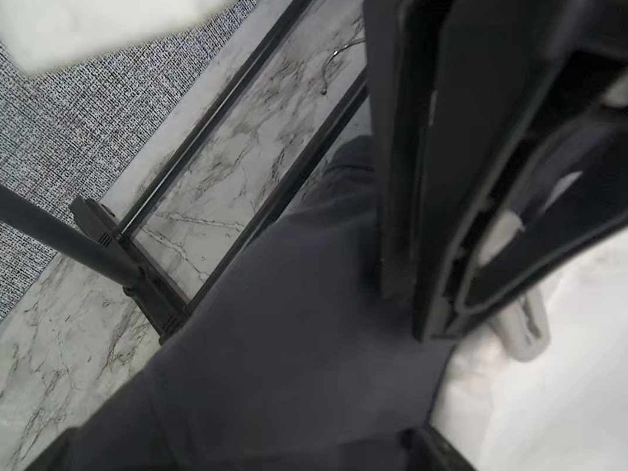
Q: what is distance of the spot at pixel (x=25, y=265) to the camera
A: It's 47.3 centimeters away.
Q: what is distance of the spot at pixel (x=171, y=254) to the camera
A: It's 40.0 centimeters away.
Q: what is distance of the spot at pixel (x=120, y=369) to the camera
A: It's 35.6 centimeters away.
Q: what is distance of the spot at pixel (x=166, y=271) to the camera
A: It's 39.1 centimeters away.
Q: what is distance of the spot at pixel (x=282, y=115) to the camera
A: It's 43.4 centimeters away.
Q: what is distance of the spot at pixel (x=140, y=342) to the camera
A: It's 36.2 centimeters away.
